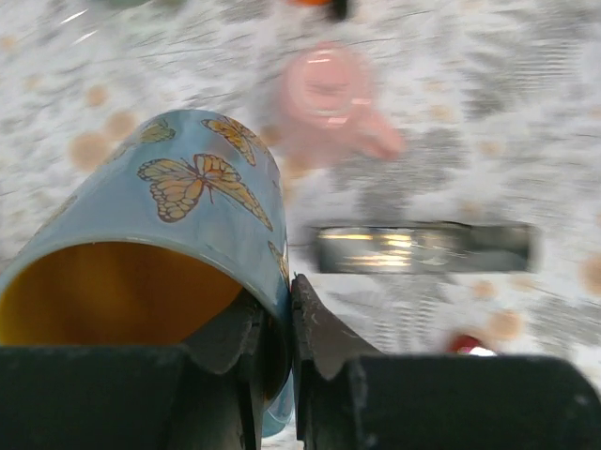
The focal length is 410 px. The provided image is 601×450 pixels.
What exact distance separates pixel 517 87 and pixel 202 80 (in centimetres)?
30.5

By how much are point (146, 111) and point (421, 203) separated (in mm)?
281

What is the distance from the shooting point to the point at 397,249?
0.341 meters

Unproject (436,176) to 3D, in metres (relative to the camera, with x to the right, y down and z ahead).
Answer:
(0.129, -0.046, 0.391)

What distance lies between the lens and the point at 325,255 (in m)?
0.339

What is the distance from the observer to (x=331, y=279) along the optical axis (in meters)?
0.387

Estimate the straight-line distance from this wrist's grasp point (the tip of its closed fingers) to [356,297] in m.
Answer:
0.250

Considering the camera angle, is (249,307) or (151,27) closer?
(249,307)

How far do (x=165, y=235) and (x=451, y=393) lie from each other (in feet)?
0.261

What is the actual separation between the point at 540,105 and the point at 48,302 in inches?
17.12

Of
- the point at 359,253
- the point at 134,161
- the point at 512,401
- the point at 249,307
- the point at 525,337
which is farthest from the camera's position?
the point at 525,337

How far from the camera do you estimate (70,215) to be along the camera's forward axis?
103 millimetres

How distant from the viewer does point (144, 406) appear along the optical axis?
0.031 meters

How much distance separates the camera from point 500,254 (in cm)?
34.1

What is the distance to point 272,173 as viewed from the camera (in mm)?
169

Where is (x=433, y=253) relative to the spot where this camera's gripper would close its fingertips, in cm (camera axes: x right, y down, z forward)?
(11.9, 0.4, 19.2)

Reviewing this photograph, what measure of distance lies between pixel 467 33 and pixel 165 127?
0.357m

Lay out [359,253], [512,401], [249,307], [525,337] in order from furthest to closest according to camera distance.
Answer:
[525,337] → [359,253] → [249,307] → [512,401]

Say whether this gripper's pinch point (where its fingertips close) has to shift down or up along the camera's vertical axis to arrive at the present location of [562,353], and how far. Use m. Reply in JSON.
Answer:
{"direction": "down", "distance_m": 0.102}

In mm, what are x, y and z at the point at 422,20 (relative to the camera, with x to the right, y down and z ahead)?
(118, -199, 396)

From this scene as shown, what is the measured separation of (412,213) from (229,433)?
355 mm

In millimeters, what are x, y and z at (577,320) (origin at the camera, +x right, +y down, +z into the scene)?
(262, 91, 389)

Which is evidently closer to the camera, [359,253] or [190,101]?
[359,253]

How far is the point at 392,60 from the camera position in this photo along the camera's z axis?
39.4cm

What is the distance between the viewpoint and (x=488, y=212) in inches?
15.40

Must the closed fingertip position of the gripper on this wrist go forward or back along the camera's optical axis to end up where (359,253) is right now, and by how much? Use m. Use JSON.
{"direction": "forward", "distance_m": 0.191}

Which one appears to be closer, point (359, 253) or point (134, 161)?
point (134, 161)
